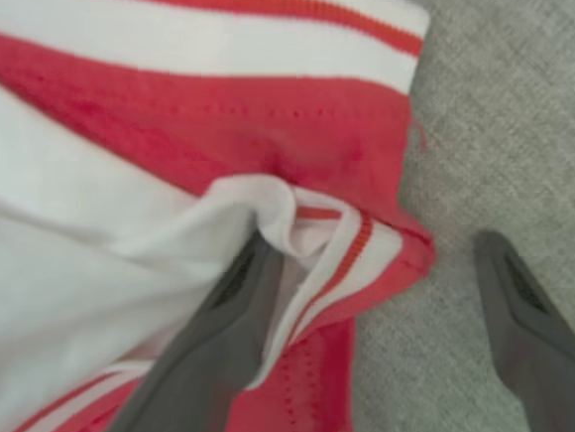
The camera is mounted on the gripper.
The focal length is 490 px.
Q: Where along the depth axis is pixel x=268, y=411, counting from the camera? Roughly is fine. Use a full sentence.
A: In camera coordinates, pixel x=268, y=411 has a depth of 11 centimetres.
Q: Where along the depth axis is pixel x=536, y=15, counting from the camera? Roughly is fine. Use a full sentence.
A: In camera coordinates, pixel x=536, y=15 has a depth of 8 centimetres.
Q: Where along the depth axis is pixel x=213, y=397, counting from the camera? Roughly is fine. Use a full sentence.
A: In camera coordinates, pixel x=213, y=397 has a depth of 8 centimetres.
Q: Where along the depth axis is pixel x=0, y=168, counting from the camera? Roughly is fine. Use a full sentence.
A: In camera coordinates, pixel x=0, y=168 has a depth of 10 centimetres.
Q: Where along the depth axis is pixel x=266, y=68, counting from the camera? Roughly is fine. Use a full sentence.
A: In camera coordinates, pixel x=266, y=68 has a depth of 9 centimetres.
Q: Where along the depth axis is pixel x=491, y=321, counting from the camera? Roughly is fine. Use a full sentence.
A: In camera coordinates, pixel x=491, y=321 has a depth of 8 centimetres.
